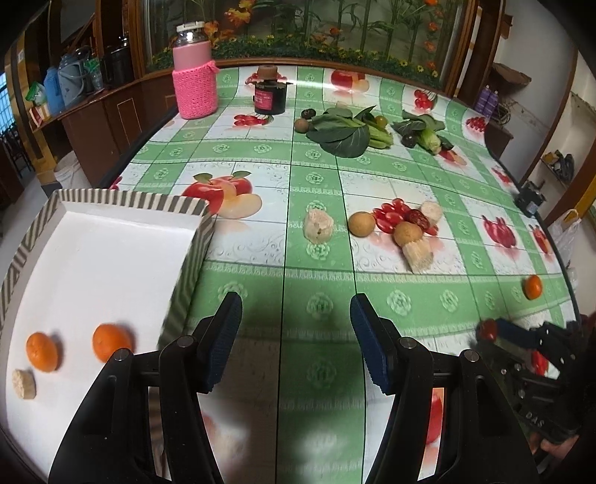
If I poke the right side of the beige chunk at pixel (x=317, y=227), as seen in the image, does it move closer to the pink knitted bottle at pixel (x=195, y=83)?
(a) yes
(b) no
a
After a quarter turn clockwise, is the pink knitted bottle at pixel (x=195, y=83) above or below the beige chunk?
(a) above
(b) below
a
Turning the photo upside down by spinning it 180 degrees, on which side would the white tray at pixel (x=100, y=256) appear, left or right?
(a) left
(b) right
b
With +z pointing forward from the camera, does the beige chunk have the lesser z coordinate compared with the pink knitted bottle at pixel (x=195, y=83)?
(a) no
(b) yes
b
